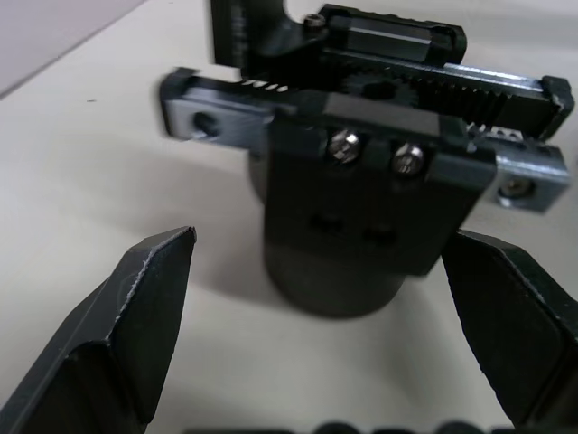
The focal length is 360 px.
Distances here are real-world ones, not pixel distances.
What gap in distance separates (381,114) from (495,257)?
4.0 cm

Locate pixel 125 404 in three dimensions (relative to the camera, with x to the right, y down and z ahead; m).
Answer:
(-0.029, 0.034, 0.063)

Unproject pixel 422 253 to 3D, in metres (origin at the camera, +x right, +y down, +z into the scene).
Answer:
(0.027, 0.008, 0.072)

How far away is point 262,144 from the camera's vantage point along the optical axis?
70 millimetres

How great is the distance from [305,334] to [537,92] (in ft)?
0.27

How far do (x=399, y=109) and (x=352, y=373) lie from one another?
6.6 cm

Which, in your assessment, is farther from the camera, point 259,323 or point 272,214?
point 259,323

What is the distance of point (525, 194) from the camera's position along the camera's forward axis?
0.225ft

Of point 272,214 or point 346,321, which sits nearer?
point 272,214

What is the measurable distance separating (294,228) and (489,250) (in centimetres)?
4.3

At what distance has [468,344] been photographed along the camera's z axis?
90 millimetres

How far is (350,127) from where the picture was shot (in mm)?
61

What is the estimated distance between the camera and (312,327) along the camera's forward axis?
0.10 meters

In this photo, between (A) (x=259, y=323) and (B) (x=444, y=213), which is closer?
(B) (x=444, y=213)

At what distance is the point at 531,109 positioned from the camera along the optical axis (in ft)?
0.27

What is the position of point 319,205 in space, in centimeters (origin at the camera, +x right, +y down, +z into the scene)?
(0.6, -0.2, 6.7)

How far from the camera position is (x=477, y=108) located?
0.280 feet

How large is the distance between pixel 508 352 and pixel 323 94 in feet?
0.20

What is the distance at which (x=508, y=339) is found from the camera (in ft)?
0.23

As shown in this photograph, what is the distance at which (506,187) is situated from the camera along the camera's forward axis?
68mm
